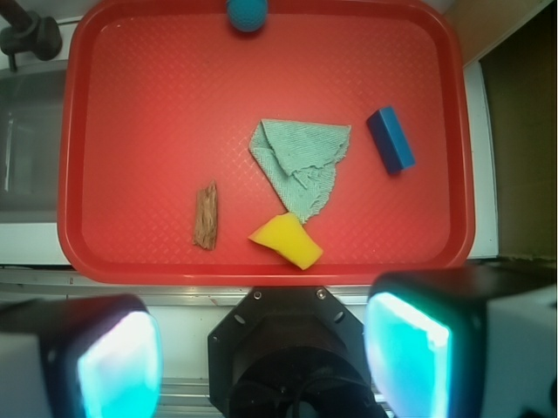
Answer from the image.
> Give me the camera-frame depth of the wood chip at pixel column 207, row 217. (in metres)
0.270 metres from the camera.
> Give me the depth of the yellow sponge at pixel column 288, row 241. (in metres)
0.253 metres from the camera.
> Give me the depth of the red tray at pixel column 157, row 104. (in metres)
0.287 metres from the camera.
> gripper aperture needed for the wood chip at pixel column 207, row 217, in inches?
Somewhere near 0.9 inches.
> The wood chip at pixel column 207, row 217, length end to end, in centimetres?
Best guess, 6.3 centimetres.
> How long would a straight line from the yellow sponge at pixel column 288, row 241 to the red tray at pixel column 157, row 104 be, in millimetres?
I'd say 190 millimetres.
